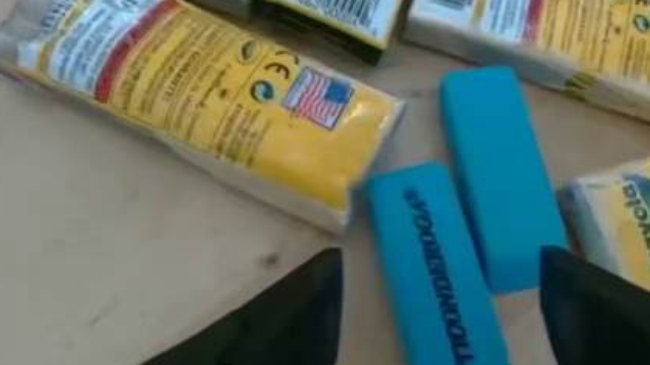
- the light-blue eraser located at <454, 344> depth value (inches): 4
